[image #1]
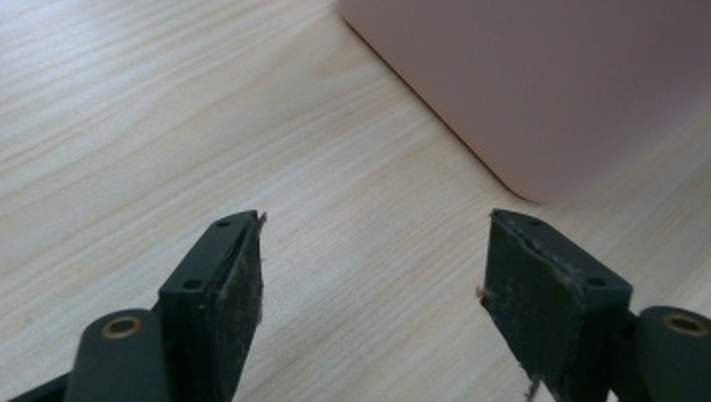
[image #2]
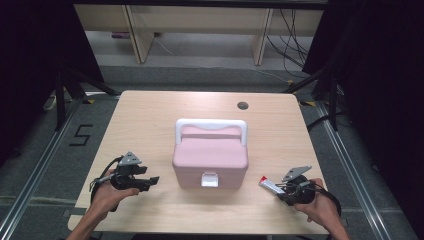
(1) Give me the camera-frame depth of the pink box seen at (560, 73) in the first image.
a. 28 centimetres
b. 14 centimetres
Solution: b.
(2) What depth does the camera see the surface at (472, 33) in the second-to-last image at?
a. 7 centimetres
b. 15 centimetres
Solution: b.
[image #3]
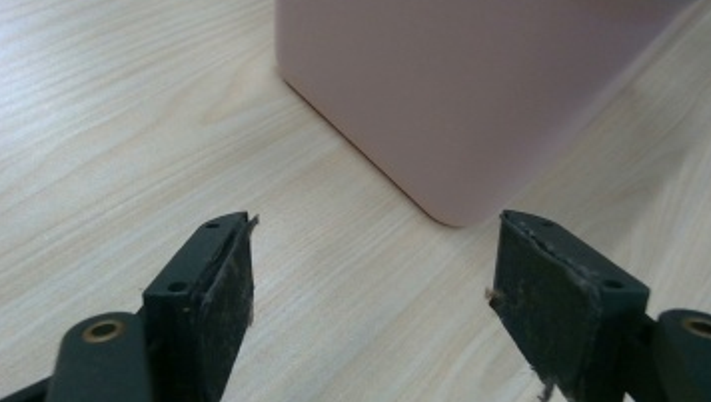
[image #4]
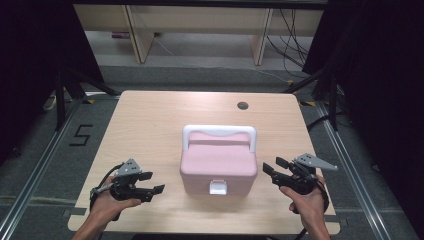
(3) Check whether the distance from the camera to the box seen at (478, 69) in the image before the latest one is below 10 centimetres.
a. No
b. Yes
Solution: a.
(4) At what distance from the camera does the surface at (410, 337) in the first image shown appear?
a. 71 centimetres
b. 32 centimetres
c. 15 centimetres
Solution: c.
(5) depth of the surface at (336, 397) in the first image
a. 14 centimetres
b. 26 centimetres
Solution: a.
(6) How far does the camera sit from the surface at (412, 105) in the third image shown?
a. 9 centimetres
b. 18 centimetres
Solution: b.
